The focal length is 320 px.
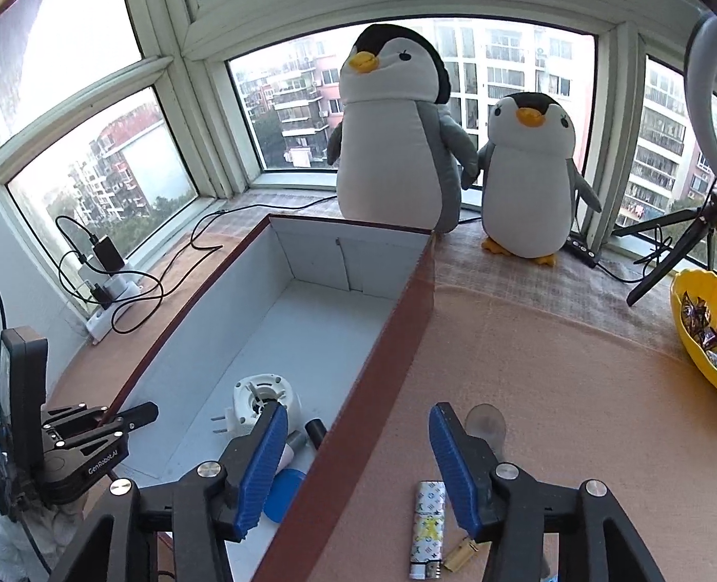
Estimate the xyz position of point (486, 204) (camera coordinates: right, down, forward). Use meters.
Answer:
(0.161, -0.113, 0.372)

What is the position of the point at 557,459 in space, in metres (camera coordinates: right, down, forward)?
(0.172, 0.138, 0.204)

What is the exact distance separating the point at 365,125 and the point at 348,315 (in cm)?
23.4

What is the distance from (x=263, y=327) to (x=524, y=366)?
29.1 centimetres

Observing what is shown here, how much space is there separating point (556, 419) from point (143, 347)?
1.692 ft

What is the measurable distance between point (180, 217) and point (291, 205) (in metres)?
0.269

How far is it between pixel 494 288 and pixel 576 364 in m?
0.133

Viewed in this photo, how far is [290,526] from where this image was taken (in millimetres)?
132

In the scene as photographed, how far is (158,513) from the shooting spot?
0.054m

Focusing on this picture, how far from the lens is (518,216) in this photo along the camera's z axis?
0.343 metres

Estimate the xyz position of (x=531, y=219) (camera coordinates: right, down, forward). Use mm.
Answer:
(206, -91, 335)

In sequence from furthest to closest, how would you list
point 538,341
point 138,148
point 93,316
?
point 138,148
point 93,316
point 538,341

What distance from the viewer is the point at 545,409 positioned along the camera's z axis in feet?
0.782

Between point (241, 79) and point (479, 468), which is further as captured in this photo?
point (241, 79)

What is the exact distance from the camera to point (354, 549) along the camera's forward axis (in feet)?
0.604

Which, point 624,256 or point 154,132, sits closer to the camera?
point 624,256

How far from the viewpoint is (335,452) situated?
0.169 metres

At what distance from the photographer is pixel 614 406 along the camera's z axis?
0.724 feet

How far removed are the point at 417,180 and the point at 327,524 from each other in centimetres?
37.2

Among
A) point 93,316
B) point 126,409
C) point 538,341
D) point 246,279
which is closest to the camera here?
point 126,409

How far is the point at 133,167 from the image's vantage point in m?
0.496

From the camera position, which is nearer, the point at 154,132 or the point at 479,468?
the point at 479,468

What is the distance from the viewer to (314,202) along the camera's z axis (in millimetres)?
566
